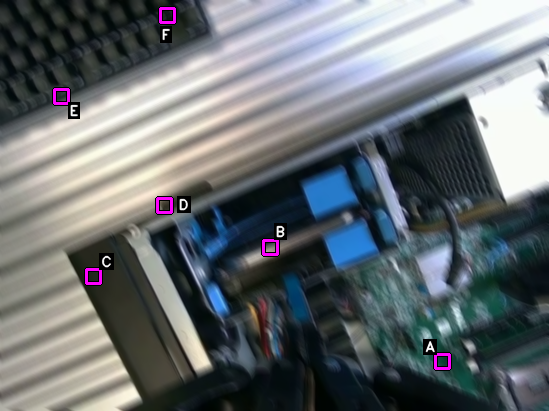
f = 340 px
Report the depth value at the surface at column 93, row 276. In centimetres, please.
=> 17.8 cm.
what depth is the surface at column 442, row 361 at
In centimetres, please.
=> 34.9 cm.
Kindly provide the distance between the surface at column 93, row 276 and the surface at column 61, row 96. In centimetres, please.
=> 22.8 cm.
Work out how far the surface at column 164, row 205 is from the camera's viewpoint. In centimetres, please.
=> 18.8 cm.
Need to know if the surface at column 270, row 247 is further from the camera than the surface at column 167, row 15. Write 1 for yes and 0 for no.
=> 0
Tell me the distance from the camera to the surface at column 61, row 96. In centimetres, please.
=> 31.9 cm.
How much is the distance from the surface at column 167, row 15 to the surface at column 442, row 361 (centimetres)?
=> 43.6 cm.
